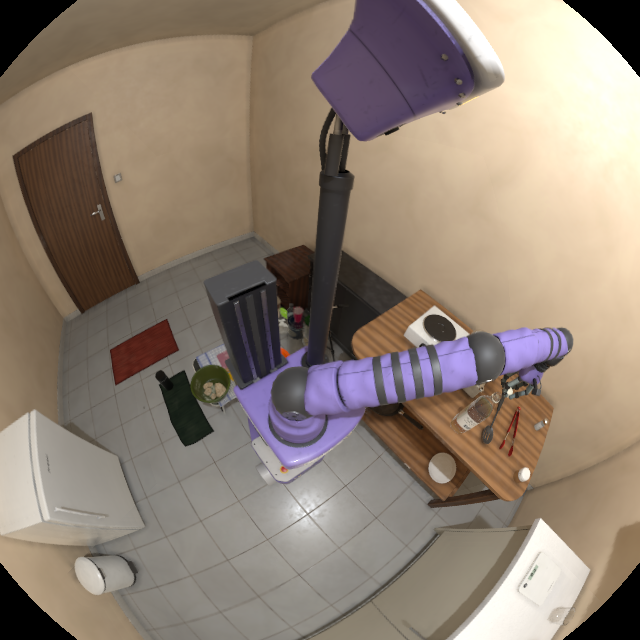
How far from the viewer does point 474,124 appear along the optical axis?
2.254ft

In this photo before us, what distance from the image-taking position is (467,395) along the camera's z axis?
3.034ft

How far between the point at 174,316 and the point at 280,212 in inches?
59.64

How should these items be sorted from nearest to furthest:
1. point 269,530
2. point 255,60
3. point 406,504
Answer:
1. point 269,530
2. point 406,504
3. point 255,60

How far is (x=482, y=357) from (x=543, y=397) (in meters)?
1.21

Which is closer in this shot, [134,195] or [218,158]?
[134,195]

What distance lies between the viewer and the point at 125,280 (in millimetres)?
2208

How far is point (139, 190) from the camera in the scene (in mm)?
1754

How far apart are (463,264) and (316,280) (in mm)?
1026

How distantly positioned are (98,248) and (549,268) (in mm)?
3620

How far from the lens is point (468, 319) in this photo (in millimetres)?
1229

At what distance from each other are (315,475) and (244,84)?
359.4 centimetres

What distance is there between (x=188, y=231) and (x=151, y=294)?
864 millimetres

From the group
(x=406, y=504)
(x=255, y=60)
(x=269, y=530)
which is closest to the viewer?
(x=269, y=530)

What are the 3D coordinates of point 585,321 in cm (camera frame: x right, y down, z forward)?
(123.0, 0.7, 63.0)

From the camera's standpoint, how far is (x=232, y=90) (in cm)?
160.6

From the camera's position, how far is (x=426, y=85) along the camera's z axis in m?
0.15

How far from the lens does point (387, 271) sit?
5.253 ft

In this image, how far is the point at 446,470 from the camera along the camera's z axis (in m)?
1.13

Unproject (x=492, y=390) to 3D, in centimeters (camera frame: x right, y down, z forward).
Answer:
(84.6, 34.6, 94.2)

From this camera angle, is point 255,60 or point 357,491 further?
point 255,60

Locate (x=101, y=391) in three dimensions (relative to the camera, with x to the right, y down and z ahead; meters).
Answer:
(-1.888, 0.618, 1.419)

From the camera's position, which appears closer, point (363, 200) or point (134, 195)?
point (363, 200)
